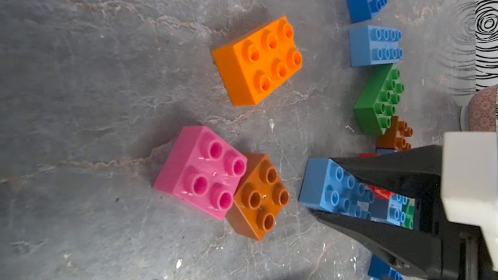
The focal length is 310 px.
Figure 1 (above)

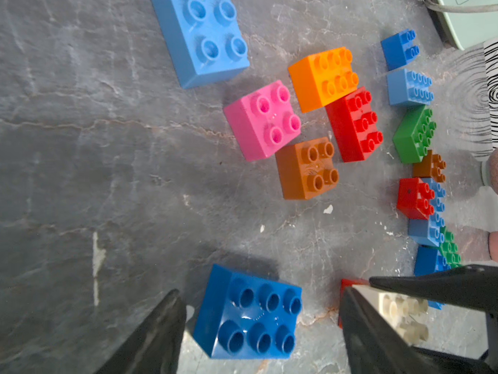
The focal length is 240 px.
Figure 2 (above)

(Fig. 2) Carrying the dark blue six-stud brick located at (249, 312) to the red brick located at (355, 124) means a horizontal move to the right in the frame.
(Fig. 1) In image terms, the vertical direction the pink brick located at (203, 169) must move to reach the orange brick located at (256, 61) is up.
